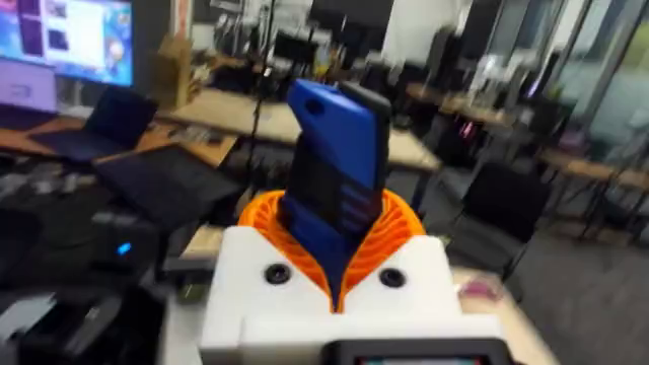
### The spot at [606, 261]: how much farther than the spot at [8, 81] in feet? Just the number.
5.2

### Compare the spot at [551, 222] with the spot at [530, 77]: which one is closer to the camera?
spot at [551, 222]

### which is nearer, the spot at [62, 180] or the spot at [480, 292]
spot at [480, 292]

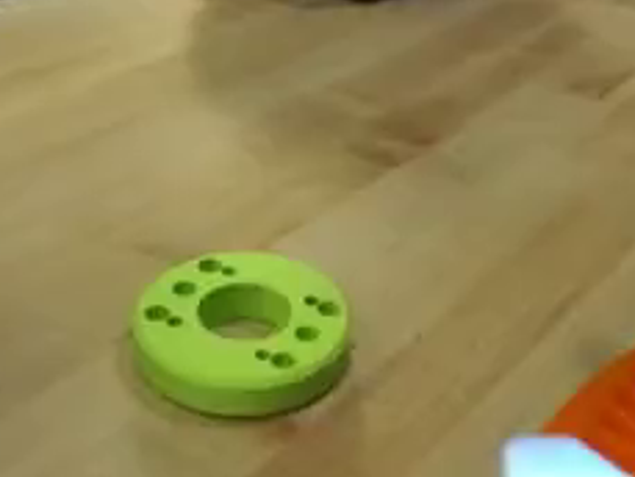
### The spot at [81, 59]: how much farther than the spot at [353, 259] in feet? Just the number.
0.5

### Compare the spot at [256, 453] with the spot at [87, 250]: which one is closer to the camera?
spot at [256, 453]

